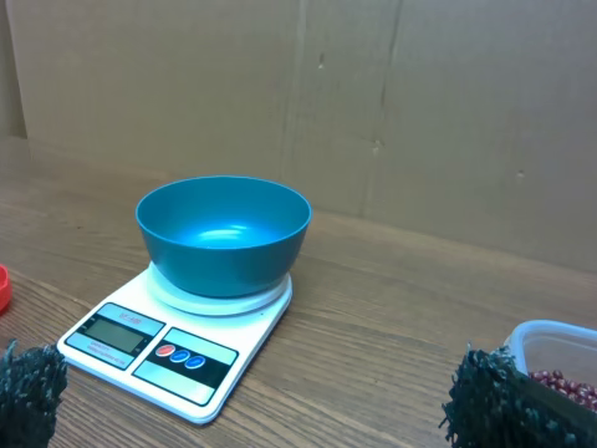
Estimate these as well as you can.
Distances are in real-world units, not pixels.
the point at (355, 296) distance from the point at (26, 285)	356mm
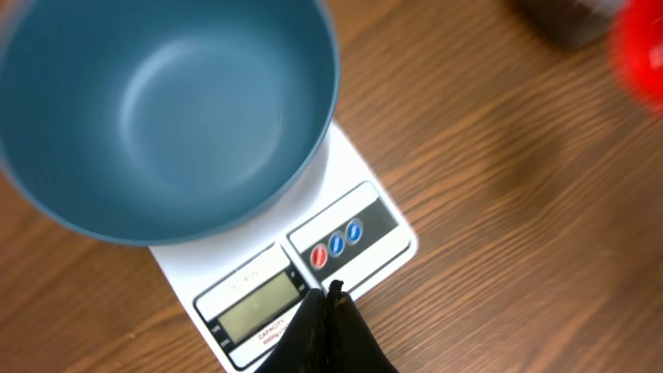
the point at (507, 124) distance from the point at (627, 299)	153mm
